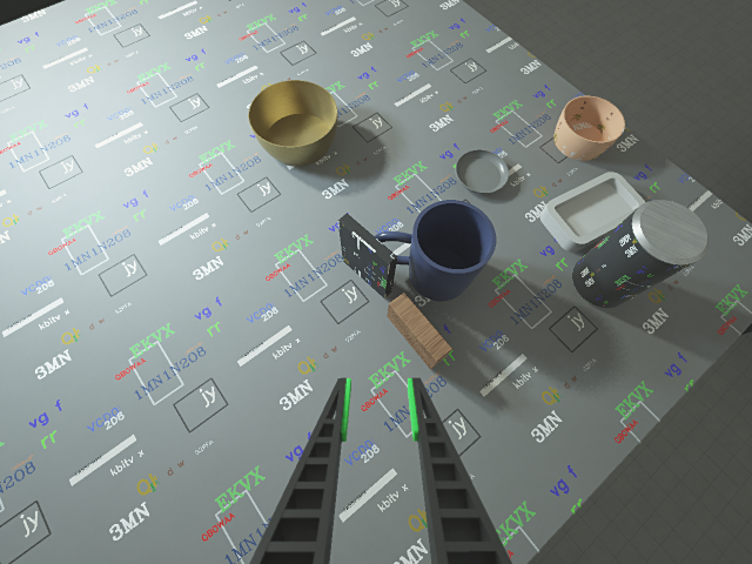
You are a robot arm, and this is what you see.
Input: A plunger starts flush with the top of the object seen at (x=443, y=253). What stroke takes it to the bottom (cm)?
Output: 8
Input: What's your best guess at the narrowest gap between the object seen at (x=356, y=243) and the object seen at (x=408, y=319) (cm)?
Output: 2
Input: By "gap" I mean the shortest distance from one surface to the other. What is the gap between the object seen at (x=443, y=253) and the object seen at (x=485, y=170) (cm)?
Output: 8
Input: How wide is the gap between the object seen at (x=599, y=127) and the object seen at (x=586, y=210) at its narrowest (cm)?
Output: 3
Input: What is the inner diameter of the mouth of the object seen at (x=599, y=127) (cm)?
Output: 7
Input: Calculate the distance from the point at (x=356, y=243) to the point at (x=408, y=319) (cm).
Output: 9
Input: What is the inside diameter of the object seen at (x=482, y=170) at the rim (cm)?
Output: 7
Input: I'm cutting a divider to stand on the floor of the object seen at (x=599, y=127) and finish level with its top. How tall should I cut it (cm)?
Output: 4
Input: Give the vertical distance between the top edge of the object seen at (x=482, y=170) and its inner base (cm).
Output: 1
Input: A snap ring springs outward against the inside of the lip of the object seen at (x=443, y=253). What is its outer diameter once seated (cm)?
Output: 7
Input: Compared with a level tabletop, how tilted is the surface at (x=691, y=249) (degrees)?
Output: 1
